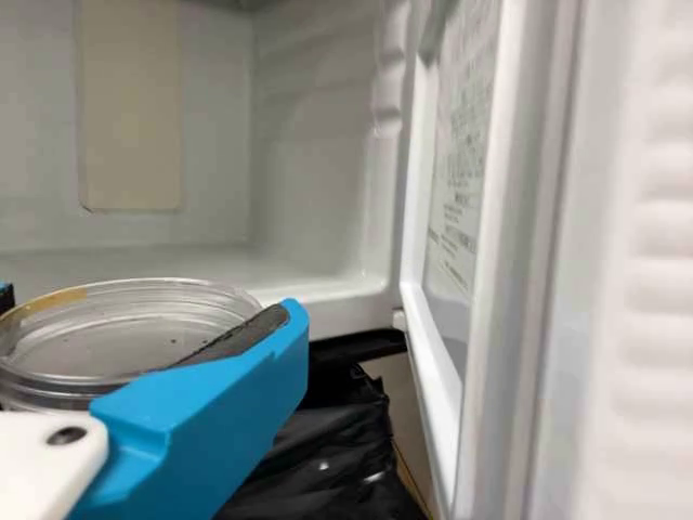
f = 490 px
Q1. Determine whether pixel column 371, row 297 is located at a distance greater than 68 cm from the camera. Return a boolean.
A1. False

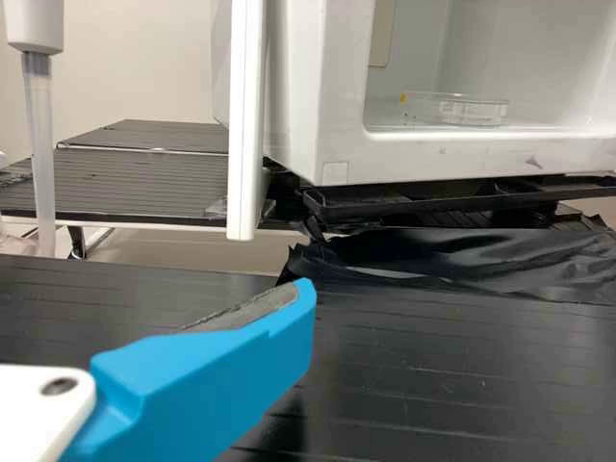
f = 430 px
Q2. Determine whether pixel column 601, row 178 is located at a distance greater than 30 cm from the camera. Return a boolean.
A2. True

